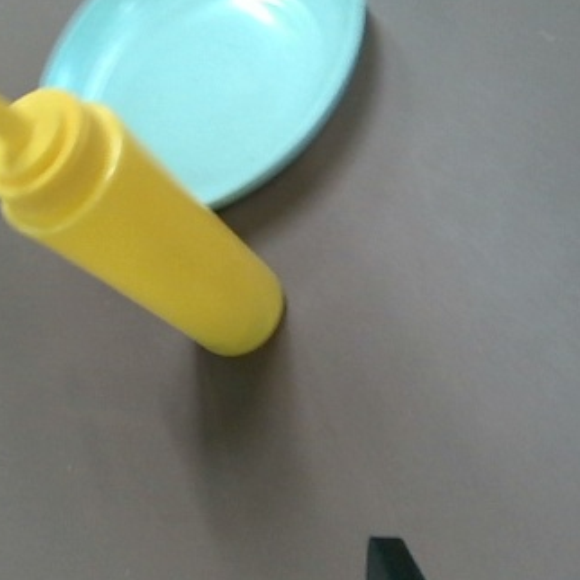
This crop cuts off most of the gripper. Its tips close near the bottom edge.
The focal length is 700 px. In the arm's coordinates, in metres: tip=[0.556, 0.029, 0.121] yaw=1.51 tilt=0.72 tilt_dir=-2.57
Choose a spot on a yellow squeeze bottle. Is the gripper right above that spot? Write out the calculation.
Yellow squeeze bottle: pixel (63, 168)
Where the gripper would land: (336, 578)
Gap right in the image ≈ -0.021 m
Gap up in the image ≈ 0.102 m
Image right, in the arm's axes = (cos(yaw), sin(yaw)) = (cos(1.51), sin(1.51)) = (0.061, 0.998)
Image up, in the arm's axes = (-sin(yaw), cos(yaw)) = (-0.998, 0.061)
Move = gap right · image right + gap up · image up = -0.021 · (0.061, 0.998) + 0.102 · (-0.998, 0.061) = (-0.103, -0.015) m
Target = tip + move = (0.556, 0.029) + (-0.103, -0.015) = (0.453, 0.014) m
Length of the move = √((-0.103)² + (-0.015)²) = 0.104 m
Lined up (within 0.02 m)? 0.104 ≥ 0.02, so no
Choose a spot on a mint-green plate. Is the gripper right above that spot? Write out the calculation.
Mint-green plate: pixel (220, 38)
Where the gripper would land: (336, 578)
Gap right in the image ≈ -0.037 m
Gap up in the image ≈ 0.283 m
Image right, in the arm's axes = (cos(yaw), sin(yaw)) = (cos(1.51), sin(1.51)) = (0.061, 0.998)
Image up, in the arm's axes = (-sin(yaw), cos(yaw)) = (-0.998, 0.061)
Move = gap right · image right + gap up · image up = -0.037 · (0.061, 0.998) + 0.283 · (-0.998, 0.061) = (-0.285, -0.020) m
Target = tip + move = (0.556, 0.029) + (-0.285, -0.020) = (0.271, 0.009) m
Length of the move = √((-0.285)² + (-0.020)²) = 0.286 m
Lined up (within 0.02 m)? 0.286 ≥ 0.02, so no
